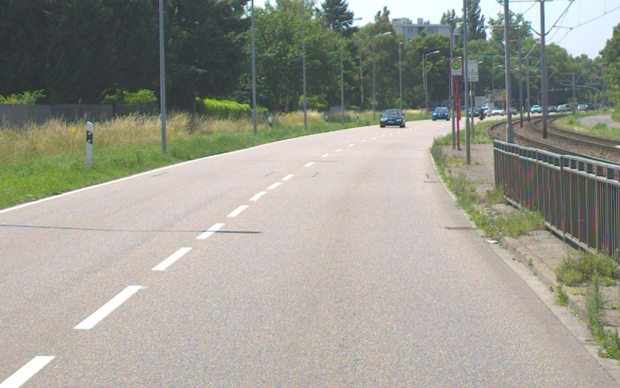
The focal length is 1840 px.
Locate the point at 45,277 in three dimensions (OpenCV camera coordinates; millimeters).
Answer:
(-2284, 712, 15972)

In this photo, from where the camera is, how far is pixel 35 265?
1704 cm

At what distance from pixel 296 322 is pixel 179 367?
228 cm

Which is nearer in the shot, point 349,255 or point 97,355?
point 97,355

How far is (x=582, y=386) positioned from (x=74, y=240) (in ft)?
35.7

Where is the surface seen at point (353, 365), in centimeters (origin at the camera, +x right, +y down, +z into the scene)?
(25, 100, 1079)

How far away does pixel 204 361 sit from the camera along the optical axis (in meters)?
11.1

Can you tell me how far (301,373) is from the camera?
10.5 meters

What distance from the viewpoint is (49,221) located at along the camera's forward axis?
23.1m

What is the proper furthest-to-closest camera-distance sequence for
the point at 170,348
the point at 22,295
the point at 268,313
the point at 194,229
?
the point at 194,229
the point at 22,295
the point at 268,313
the point at 170,348

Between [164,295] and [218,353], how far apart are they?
3274mm

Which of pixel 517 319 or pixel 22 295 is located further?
pixel 22 295

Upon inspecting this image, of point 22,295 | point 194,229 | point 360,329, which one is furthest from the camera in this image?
point 194,229

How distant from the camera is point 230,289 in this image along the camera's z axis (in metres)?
14.9

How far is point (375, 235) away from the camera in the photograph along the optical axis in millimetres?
21186

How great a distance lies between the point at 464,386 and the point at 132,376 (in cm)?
188

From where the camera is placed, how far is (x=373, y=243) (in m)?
19.8

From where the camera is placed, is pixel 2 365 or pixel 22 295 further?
pixel 22 295

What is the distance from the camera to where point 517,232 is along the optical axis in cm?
2125

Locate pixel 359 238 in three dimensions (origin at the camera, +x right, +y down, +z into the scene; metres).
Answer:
(0.56, 0.49, 20.64)

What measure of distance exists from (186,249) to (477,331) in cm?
672

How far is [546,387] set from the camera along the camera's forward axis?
10110mm

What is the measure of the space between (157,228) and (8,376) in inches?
467
